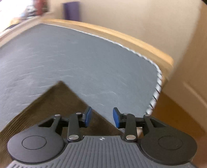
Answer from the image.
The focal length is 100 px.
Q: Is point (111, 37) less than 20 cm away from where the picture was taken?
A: No
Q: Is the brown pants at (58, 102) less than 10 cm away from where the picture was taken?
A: No
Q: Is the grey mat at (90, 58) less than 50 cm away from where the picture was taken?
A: Yes
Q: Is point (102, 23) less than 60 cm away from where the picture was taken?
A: No
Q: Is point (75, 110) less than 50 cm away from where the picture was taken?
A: Yes
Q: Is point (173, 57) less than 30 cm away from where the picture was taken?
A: No
